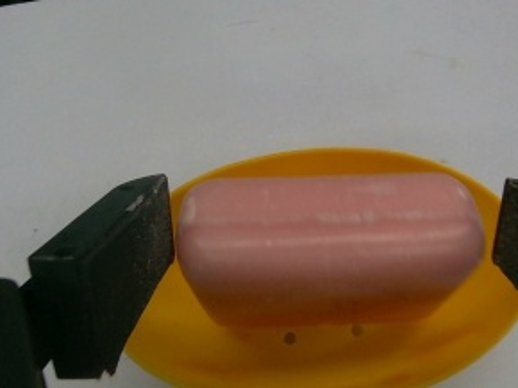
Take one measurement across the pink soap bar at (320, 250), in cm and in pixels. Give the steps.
Actual size ~ 6.8 cm
Endpoints: (177, 255), (482, 245)
Apparent size = sqrt((482 - 177)**2 + (255 - 245)**2) = 305 px
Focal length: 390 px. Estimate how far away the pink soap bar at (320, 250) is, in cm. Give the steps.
Distance = focal length * actual size / apparent size = 390 * 6.8 / 305 = 8.7 cm
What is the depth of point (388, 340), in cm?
12.4
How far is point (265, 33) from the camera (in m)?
0.238
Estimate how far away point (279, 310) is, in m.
0.094
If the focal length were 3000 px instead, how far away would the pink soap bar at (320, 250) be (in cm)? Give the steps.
Distance = focal length * actual size / apparent size = 3000 * 6.8 / 305 = 66.9 cm
